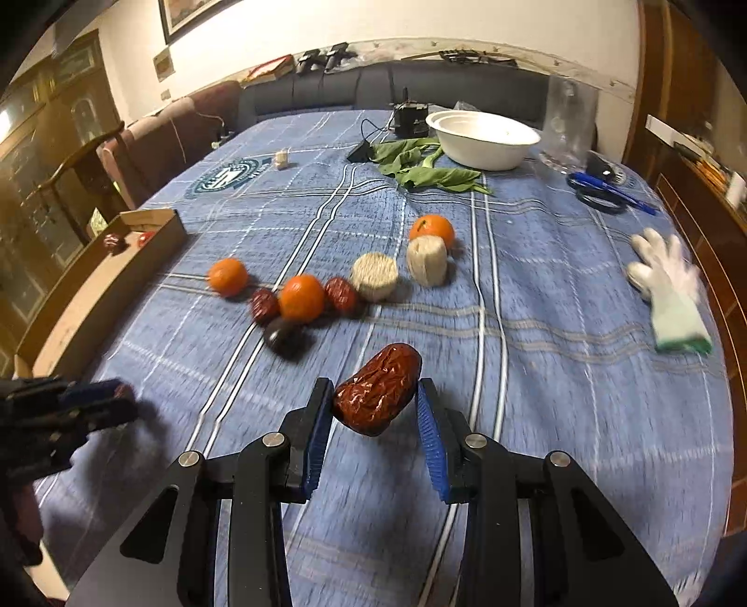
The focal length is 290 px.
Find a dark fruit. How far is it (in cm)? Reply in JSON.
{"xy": [283, 336], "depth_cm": 16.3}
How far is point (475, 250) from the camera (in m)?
0.210
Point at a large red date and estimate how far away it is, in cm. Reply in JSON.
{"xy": [379, 394], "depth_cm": 10.4}
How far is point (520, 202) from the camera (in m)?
0.249
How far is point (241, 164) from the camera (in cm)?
40.7
